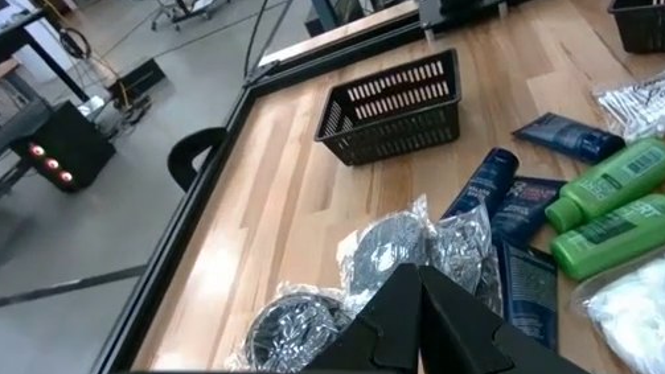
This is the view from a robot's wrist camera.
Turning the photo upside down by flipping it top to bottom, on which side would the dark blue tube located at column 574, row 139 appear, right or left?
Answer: right
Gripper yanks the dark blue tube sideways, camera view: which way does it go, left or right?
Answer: left
